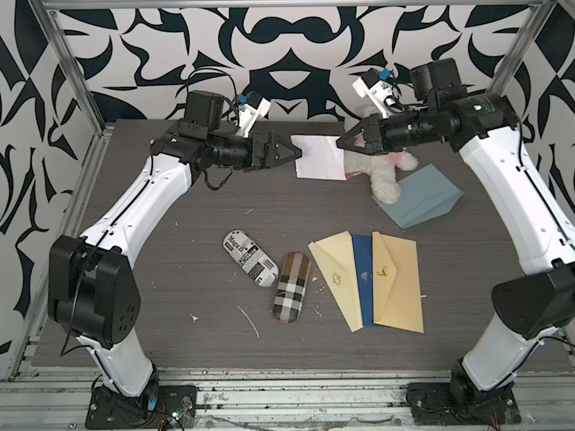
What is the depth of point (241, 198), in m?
1.053
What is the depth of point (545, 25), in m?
0.976
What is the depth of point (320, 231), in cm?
99.2
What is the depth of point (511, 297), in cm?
50.0
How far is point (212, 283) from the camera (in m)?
0.917
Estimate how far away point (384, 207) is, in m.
1.032
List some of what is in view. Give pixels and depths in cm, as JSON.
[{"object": "tan envelope gold emblem", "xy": [396, 292], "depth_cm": 88.4}, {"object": "dark blue envelope", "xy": [363, 245], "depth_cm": 95.7}, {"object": "cream envelope", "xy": [334, 256], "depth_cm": 94.7}, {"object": "white black patterned glasses case", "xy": [244, 251], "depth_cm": 92.2}, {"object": "brown plaid glasses case", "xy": [290, 293], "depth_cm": 86.2}]
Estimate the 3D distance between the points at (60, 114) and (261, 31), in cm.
58.3
